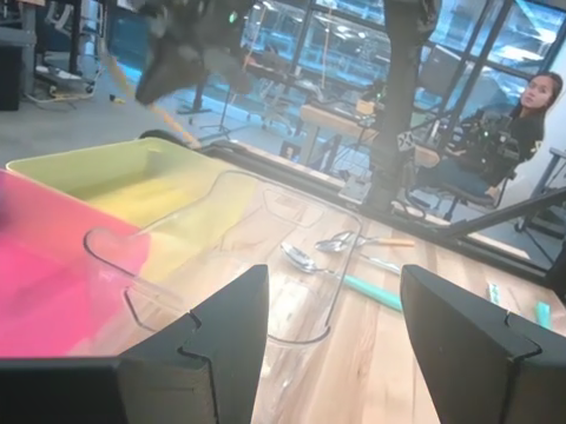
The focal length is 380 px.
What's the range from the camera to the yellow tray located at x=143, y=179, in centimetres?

~59.1 cm

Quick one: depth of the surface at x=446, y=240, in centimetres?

~71.8 cm

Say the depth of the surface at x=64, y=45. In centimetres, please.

~379.9 cm

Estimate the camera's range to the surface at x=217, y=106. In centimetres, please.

~425.3 cm

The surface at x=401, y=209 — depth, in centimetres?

~78.0 cm

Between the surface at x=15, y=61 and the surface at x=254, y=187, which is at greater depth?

the surface at x=15, y=61

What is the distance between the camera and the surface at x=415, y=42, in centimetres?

~58.6 cm

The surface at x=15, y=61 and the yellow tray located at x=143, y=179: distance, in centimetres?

~306.5 cm

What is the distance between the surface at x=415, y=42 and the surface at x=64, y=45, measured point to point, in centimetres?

~419.7 cm

